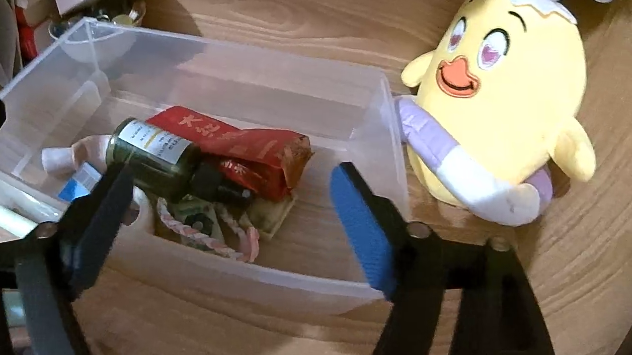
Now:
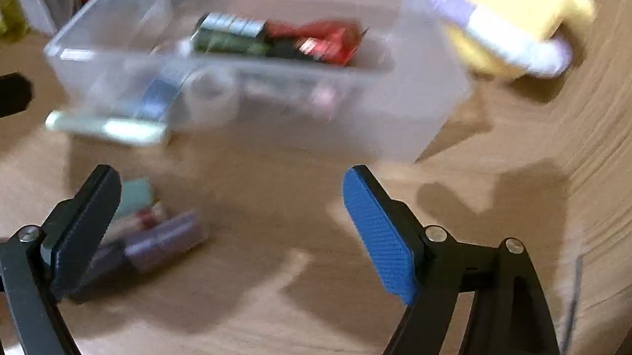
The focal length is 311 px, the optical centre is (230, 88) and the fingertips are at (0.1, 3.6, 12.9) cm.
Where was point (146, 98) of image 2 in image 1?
[61, 199]
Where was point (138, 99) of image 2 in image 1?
[53, 198]
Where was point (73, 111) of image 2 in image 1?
out of view
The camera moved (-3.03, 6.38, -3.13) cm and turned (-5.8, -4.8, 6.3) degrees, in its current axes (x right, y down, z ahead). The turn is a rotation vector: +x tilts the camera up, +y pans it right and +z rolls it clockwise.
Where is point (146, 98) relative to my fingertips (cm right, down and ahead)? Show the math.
Same point in image 1: (61, 199)
Lens distortion: too large to triangulate
Estimated depth ~ 19.6 cm
Right of the camera = (x - centre x) * depth / focal length = (146 - 230) * 19.6 / 311 = -5.3 cm
Down from the camera = (y - centre y) * depth / focal length = (98 - 88) * 19.6 / 311 = 0.6 cm
Offset = (right, down, depth) - fingertips = (-5.3, 0.6, 19.6) - (0.1, 3.6, 12.9) = (-5.4, -3.0, 6.7) cm
Between the fingers? no
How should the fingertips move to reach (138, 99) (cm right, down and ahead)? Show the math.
Same point in image 1: (53, 198)
Lens distortion: too large to triangulate
Estimated depth ~ 19.8 cm
Right of the camera = (x - centre x) * depth / focal length = (138 - 230) * 19.8 / 311 = -5.9 cm
Down from the camera = (y - centre y) * depth / focal length = (99 - 88) * 19.8 / 311 = 0.7 cm
Offset = (right, down, depth) - fingertips = (-5.9, 0.7, 19.8) - (0.1, 3.6, 12.9) = (-6.0, -2.9, 6.9) cm
Between the fingers? no
